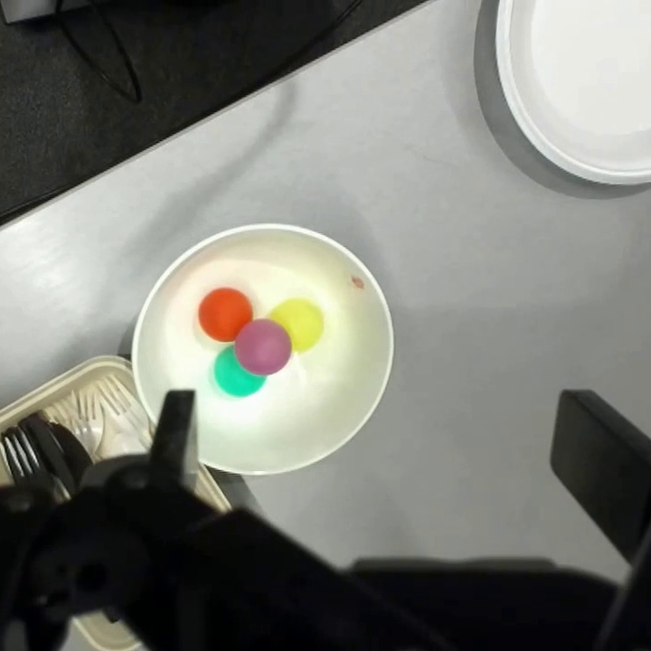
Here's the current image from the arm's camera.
Input: Looking at the picture, what's the actual width of the red ball at (223,313)?
(1) 3.7 cm
(2) 0.4 cm
(3) 0.8 cm
(4) 1.7 cm
Output: 1
Input: How wide should I open the fingers to get around the purple ball at (264,345)?
(1) 27.5 cm
(2) 14.4 cm
(3) 4.0 cm
(4) 7.6 cm
Output: 3
Input: From the red ball at (223,313), how far is the curved white bowl at (333,417)?
(1) 7.4 cm
(2) 11.1 cm
Output: 2
